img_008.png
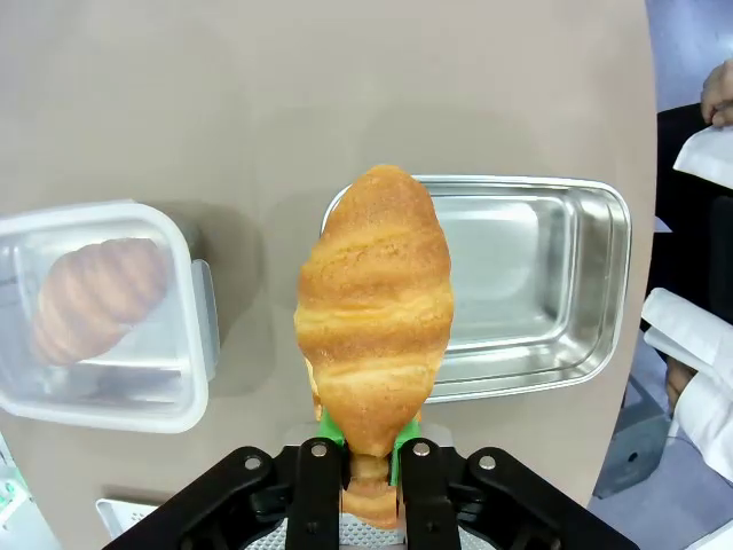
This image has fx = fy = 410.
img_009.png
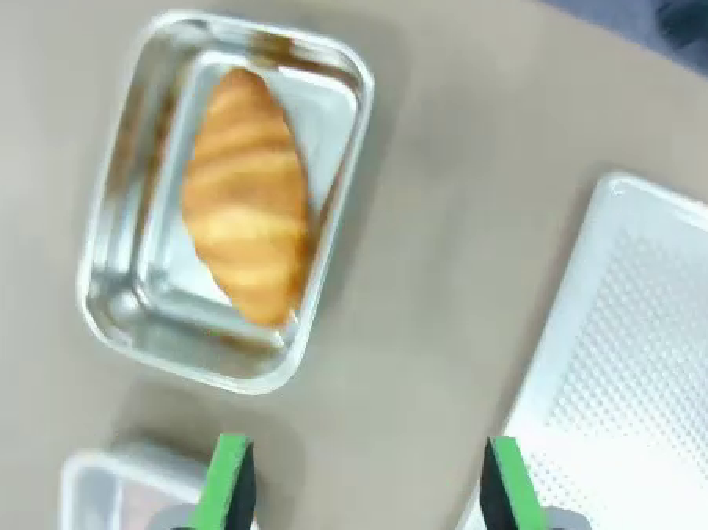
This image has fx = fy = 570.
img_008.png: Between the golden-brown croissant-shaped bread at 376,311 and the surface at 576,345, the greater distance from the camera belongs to the surface at 576,345.
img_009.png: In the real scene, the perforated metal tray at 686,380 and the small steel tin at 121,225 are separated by 365 mm, point to point.
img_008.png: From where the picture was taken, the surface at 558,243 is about 270 mm away.
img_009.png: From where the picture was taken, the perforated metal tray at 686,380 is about 324 mm away.
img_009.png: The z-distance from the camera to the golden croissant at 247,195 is 282 mm.
